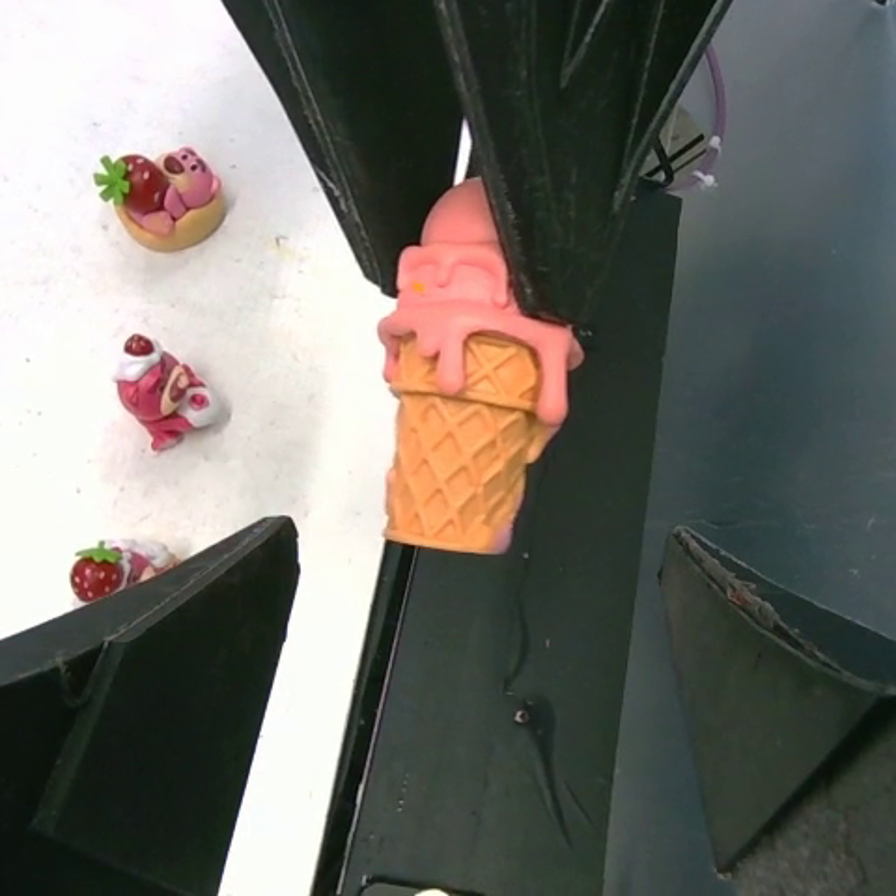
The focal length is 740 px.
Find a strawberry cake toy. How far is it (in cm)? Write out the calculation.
Pixel: (170, 206)
Edges: (114, 207), (221, 194)
Size in pixels = √((221 - 114)² + (207 - 194)²) = 108 px
Actual size ≈ 6.0 cm
Depth = focal length · actual size / size in pixels = 740 · 6.0 / 108 = 41.1 cm
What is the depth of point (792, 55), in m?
0.610
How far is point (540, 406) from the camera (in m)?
0.125
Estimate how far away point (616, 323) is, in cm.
49.3
